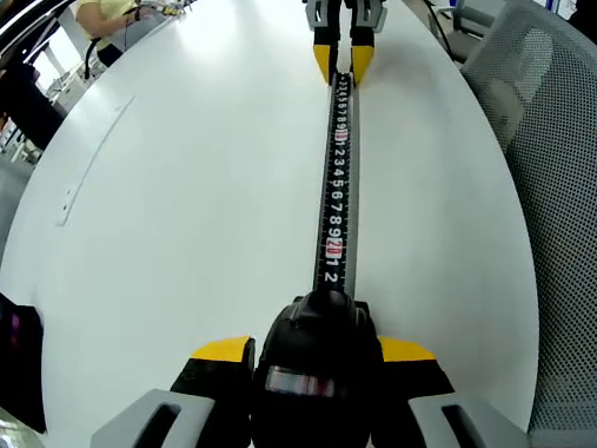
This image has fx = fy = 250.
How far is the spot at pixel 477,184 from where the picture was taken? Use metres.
0.174 m
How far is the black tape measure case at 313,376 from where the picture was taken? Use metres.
0.077 m
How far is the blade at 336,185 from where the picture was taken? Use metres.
0.191 m
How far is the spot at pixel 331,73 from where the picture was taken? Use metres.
0.247 m
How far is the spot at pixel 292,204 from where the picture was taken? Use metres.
0.201 m
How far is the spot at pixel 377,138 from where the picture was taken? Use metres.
0.213 m
